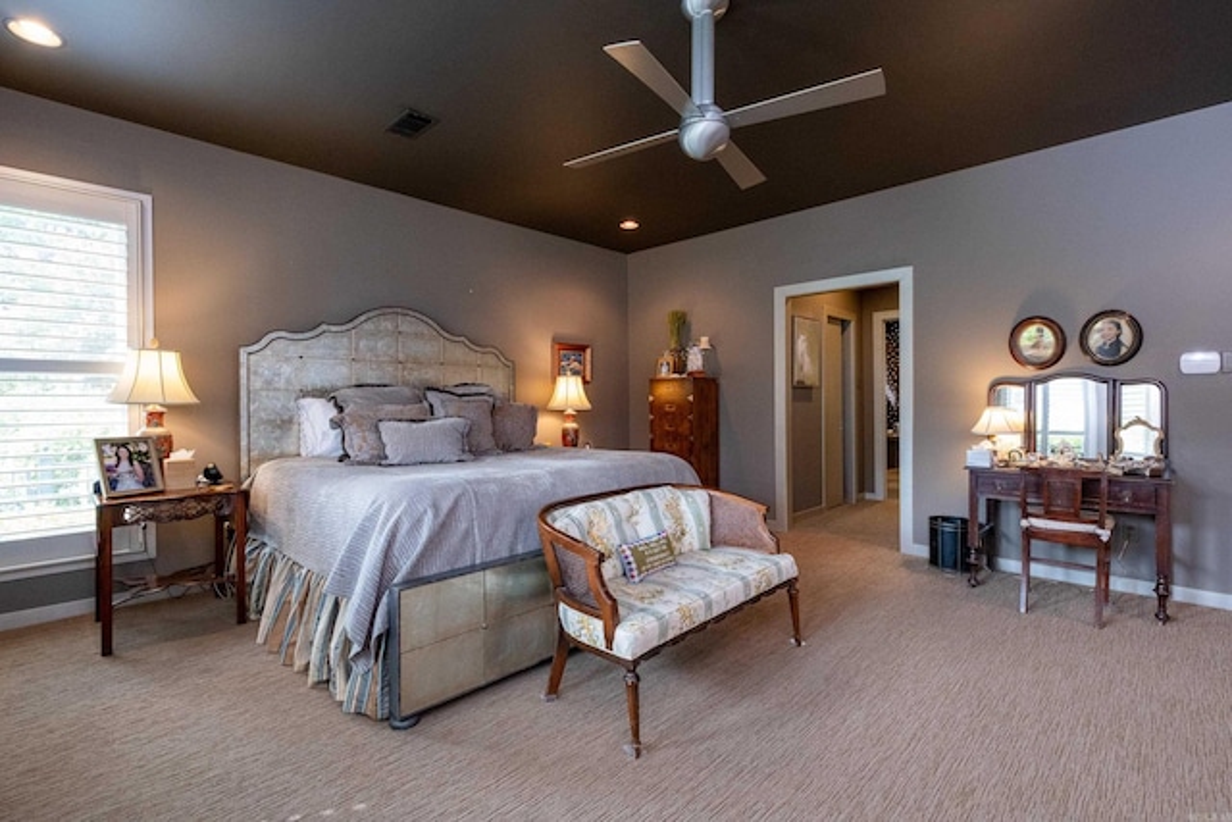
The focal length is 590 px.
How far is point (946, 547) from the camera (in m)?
4.12
